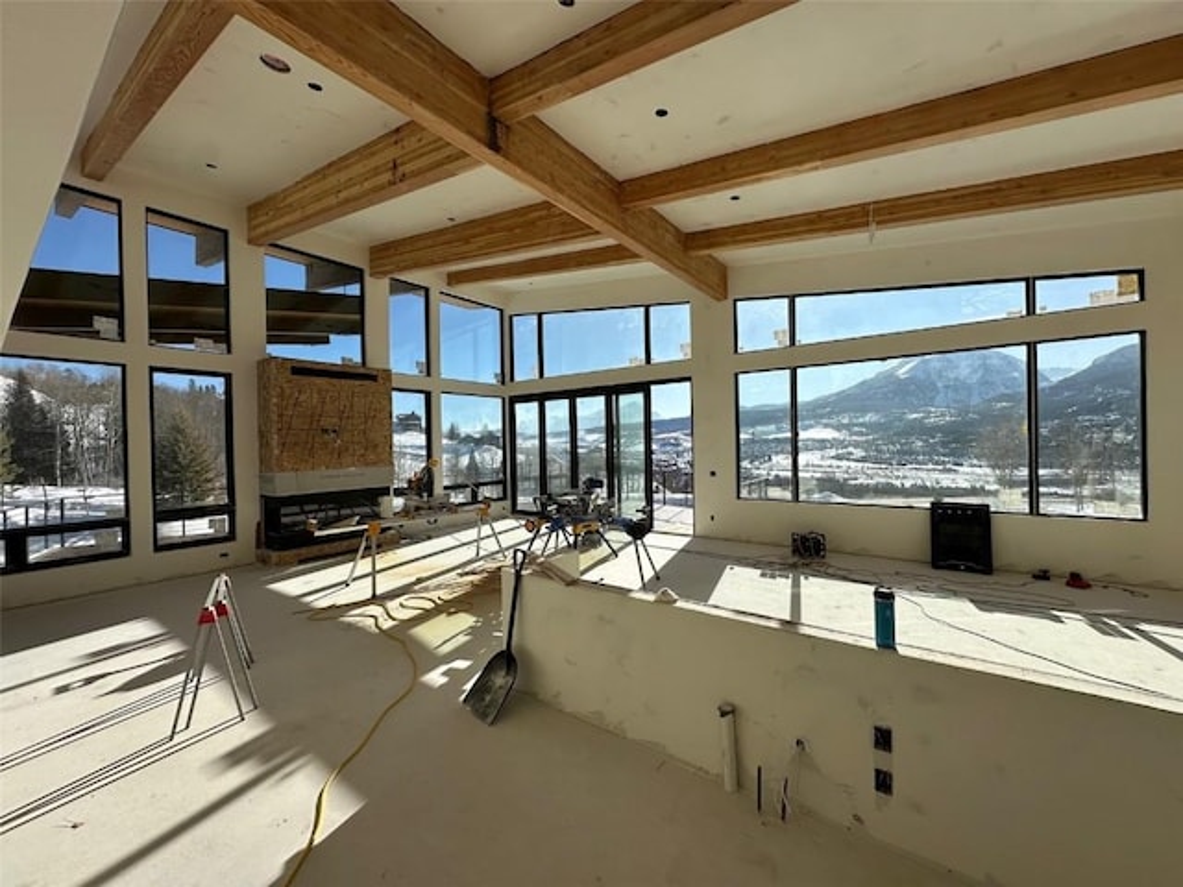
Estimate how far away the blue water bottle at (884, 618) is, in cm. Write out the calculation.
Edge pixels: (884, 587), (885, 649)
Real size ≈ 22.8 cm
Size in pixels = √((885 - 884)² + (649 - 587)²) = 62 px
Focal length ≈ 510 px
Distance = focal length · real size / size in pixels = 510 · 22.8 / 62 = 187.5 cm
